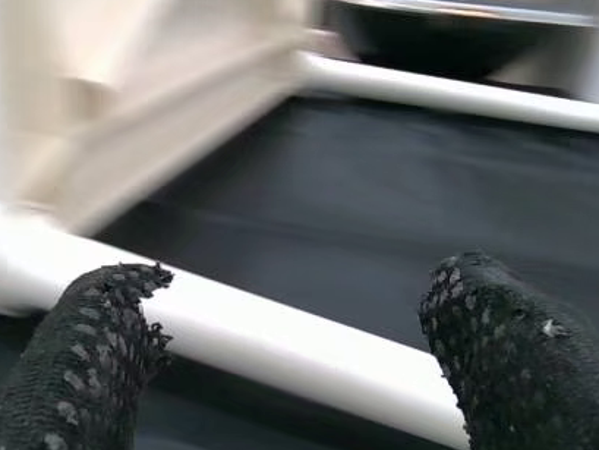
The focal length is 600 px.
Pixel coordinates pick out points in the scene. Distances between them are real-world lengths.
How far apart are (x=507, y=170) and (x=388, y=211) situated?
197mm

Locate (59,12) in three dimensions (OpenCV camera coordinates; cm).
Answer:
(-9.7, -8.6, 23.5)

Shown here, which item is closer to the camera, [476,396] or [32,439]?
[32,439]

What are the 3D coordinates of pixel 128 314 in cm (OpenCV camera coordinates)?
(-2.4, 1.3, 8.3)

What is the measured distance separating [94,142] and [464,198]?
34.4cm

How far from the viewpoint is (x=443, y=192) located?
0.537 metres

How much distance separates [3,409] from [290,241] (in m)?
0.345

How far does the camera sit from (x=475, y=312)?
0.087 metres

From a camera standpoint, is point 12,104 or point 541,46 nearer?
point 12,104

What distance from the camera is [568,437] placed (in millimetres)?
65

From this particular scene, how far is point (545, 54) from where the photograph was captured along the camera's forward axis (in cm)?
96.8

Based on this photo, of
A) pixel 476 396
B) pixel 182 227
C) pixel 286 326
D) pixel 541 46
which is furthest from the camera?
pixel 541 46

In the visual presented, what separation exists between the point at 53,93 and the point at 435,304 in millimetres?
209

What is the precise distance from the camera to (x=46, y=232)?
24.5cm

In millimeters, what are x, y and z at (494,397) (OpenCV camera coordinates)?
(25, 22, 78)

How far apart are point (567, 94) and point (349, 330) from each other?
918mm

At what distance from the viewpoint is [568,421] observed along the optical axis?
0.066 m

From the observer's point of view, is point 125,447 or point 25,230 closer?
point 125,447

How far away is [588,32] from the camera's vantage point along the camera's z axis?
933mm

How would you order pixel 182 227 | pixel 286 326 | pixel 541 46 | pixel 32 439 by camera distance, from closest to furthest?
pixel 32 439
pixel 286 326
pixel 182 227
pixel 541 46

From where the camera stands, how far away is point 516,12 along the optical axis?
913 mm

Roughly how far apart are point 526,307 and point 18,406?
63 millimetres

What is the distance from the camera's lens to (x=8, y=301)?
0.789 feet
